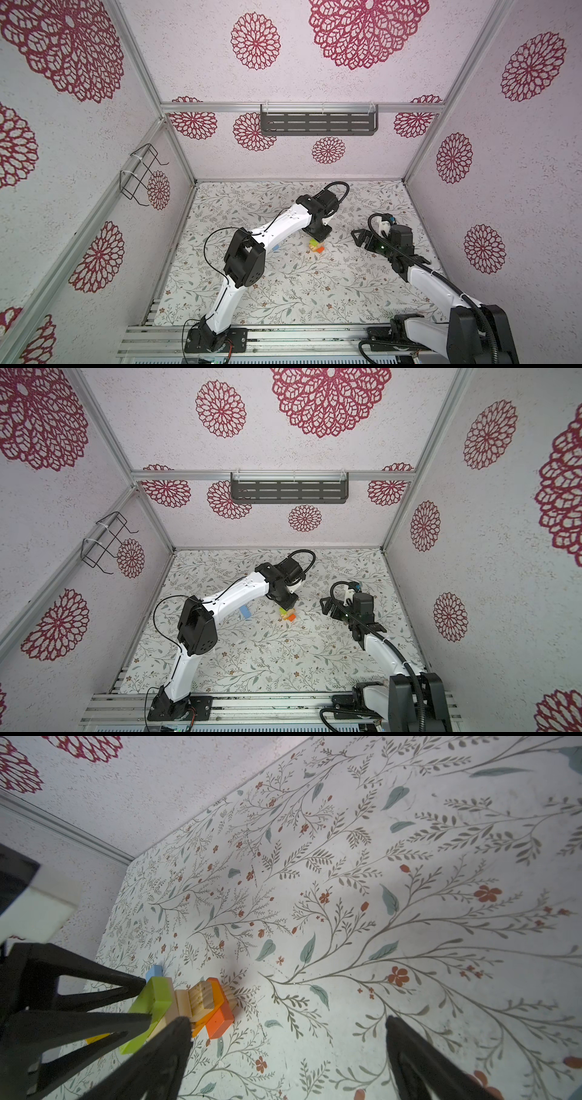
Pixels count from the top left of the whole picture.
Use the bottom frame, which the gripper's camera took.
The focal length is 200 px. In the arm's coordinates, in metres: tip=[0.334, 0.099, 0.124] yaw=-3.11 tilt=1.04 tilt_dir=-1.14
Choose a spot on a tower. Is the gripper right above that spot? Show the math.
Tower: at (188, 1007)
Spot straight below the gripper: (357, 1024)
Error right in the image ≈ -0.157 m
Error up in the image ≈ 0.016 m
Image right, in the arm's axes = (cos(yaw), sin(yaw)) = (cos(-3.11), sin(-3.11)) = (-1.000, -0.032)
Image up, in the arm's axes = (-sin(yaw), cos(yaw)) = (0.032, -1.000)
Move = error right · image right + error up · image up = -0.157 · (-1.000, -0.032) + 0.016 · (0.032, -1.000) = (0.158, -0.011) m
New position = tip + move = (0.334, 0.099) + (0.158, -0.011) = (0.492, 0.088) m
Distance to move = √(0.158² + (-0.011)²) = 0.158 m
Lined up (within 0.02 m)? 0.158 ≥ 0.02, so no
